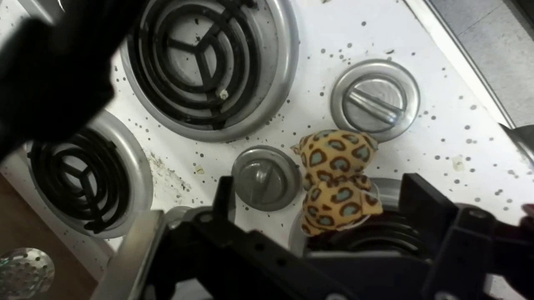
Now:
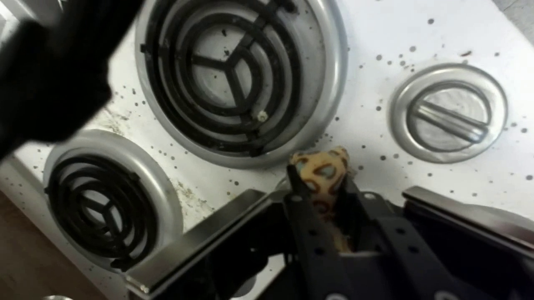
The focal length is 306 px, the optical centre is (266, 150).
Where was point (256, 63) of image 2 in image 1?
[221, 49]
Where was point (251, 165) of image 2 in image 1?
[215, 138]
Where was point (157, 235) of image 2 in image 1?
[128, 200]
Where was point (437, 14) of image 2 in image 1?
[369, 18]
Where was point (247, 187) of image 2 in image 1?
[211, 159]
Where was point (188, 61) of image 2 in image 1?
[164, 44]
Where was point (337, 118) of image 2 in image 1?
[288, 101]
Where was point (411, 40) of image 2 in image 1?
[348, 38]
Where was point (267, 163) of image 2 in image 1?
[228, 136]
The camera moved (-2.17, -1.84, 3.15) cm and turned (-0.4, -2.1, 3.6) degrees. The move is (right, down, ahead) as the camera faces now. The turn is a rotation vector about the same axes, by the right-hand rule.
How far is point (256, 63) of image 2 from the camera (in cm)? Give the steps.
Match in image 1: (221, 49)
Lens distortion: small
With the camera's turn undone = (221, 49) rotated by (0.4, 2.1, -3.6) degrees = (226, 50)
Parallax in x = 226 - 256 = -30 px
Pixels from centre = 226 - 266 = -40 px
Depth = (focal length * move right - pixels from centre * move ahead) / parallax = (306 * (-2.17) - (-40) * 3.15) / (-30) = (-664.02 - (-126)) / (-30) = -538.02 / (-30) = 17.9 cm
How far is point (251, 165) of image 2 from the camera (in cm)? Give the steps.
Match in image 1: (215, 138)
Lens distortion: small
With the camera's turn undone = (215, 138) rotated by (0.4, 2.1, -3.6) degrees = (226, 139)
Parallax in y = 139 - 165 = -26 px
Pixels from centre = 139 - 150 = -11 px
Depth = (focal length * move down - pixels from centre * move ahead) / parallax = (306 * (-1.84) - (-11) * 3.15) / (-26) = (-563.04 - (-34.65)) / (-26) = -528.39 / (-26) = 20.3 cm
